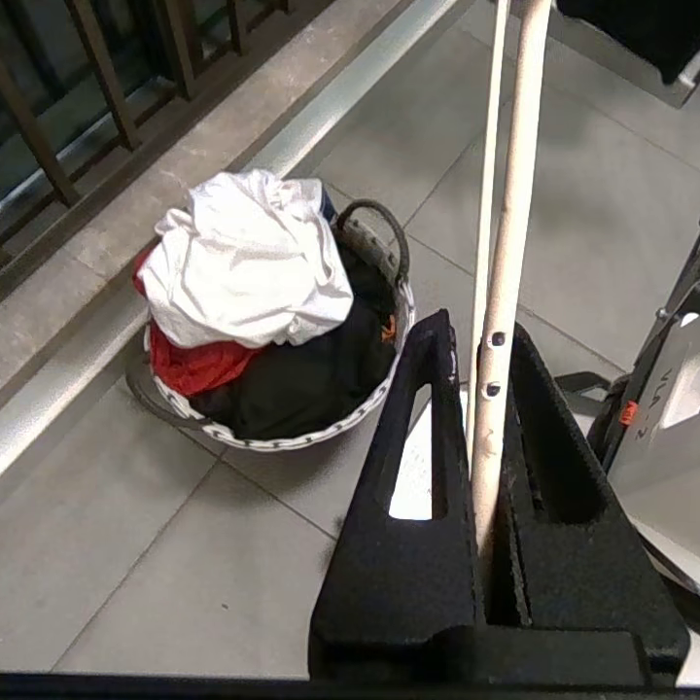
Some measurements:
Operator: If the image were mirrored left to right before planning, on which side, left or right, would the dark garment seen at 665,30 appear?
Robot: Left.
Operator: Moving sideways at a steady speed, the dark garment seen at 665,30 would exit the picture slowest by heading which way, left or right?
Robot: Left.
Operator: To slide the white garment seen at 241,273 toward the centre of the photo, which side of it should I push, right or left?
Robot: Left.
